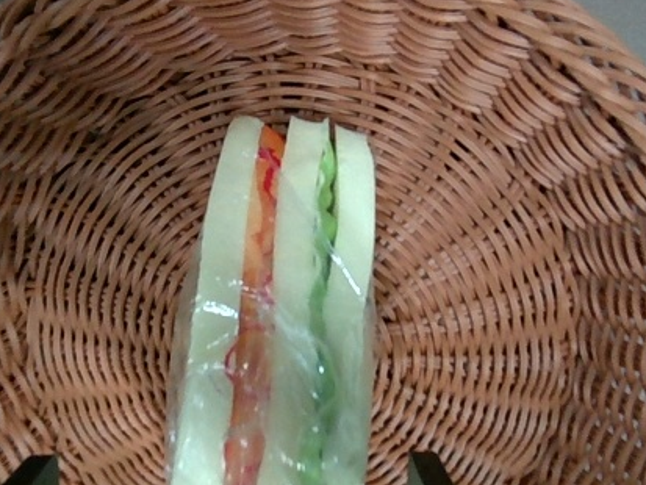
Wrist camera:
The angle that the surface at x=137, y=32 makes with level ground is 66 degrees.
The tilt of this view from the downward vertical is 13 degrees.
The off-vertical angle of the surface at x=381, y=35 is 30 degrees.
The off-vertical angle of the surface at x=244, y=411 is 76 degrees.
